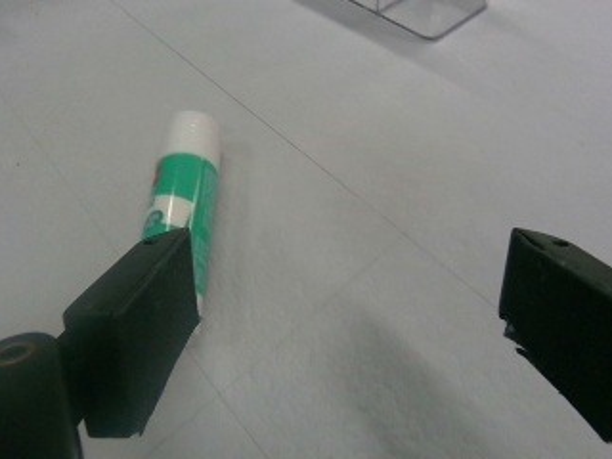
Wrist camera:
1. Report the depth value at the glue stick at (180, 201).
15.4cm, roughly.
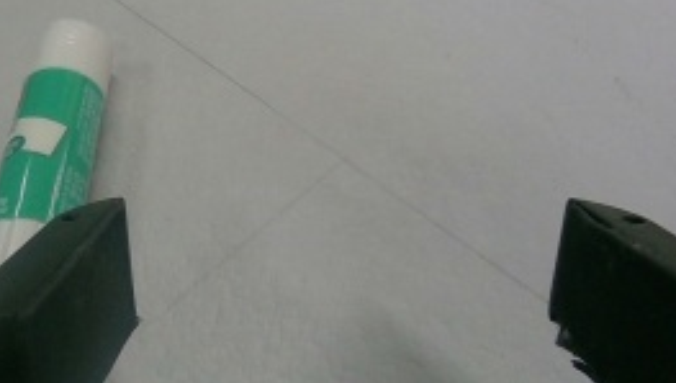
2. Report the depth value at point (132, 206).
16.9cm, roughly.
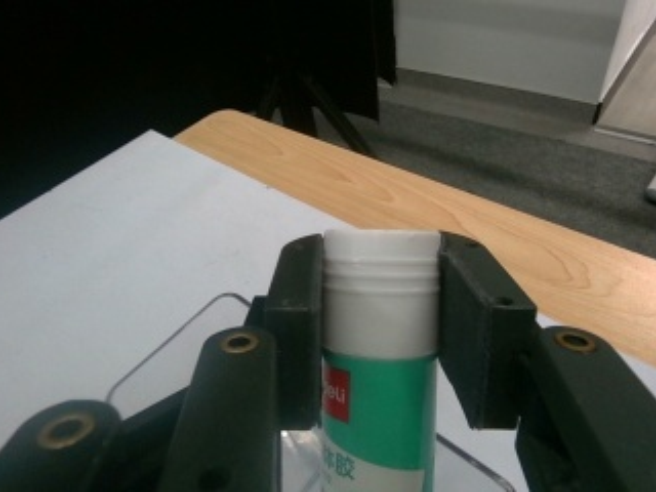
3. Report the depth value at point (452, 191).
38.8cm, roughly.
